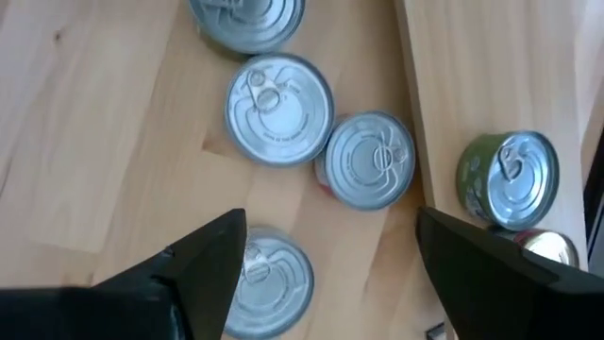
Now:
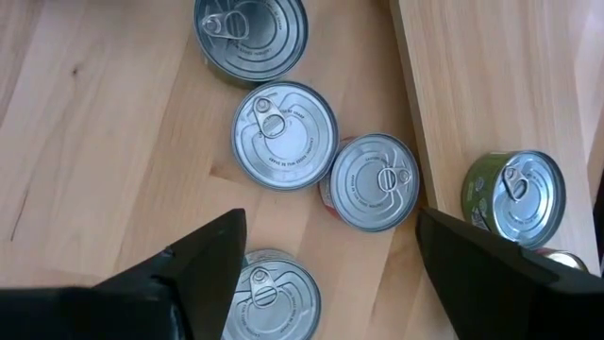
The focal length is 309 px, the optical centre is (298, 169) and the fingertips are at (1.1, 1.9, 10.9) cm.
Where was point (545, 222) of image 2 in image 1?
[537, 203]
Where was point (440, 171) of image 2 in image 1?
[436, 150]
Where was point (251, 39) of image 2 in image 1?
[246, 7]
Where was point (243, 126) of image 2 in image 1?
[237, 99]
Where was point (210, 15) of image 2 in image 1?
out of view
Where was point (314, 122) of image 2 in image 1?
[310, 97]
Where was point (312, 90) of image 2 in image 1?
[309, 64]
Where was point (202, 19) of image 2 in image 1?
out of view
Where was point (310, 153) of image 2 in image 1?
[305, 129]
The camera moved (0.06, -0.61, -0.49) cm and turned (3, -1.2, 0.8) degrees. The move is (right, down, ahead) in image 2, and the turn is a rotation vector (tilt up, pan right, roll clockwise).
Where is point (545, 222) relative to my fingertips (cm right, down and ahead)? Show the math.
In image 1: (537, 203)
Lens distortion: small
Corrected for the turn = (537, 203) rotated by (-3, 1.2, -0.8) degrees = (550, 217)
Disparity in x = 550 - 545 = 5 px, too small to triangulate
Estimated depth ~ 27.4 cm
Right of the camera ~ 22.3 cm
Down from the camera ~ 4.8 cm
Offset = (right, down, depth) - fingertips = (22.3, 4.8, 27.4) - (1.1, 1.9, 10.9) = (21.2, 2.9, 16.5) cm
Would the fingertips close on that exact spot? no
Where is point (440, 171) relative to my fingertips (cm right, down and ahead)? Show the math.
In image 1: (436, 150)
Lens distortion: small
Corrected for the turn = (436, 150) rotated by (-3, 1.2, -0.8) degrees = (443, 164)
Disparity in y = 164 - 171 = -7 px, too small to triangulate
Estimated depth ~ 27.8 cm
Right of the camera = (x - centre x) * depth / focal length = (440 - 298) * 27.8 / 309 = 12.8 cm
Down from the camera = (y - centre y) * depth / focal length = (171 - 169) * 27.8 / 309 = 0.2 cm
Offset = (right, down, depth) - fingertips = (12.8, 0.2, 27.8) - (1.1, 1.9, 10.9) = (11.7, -1.7, 16.9) cm
Would the fingertips close on that exact spot? no
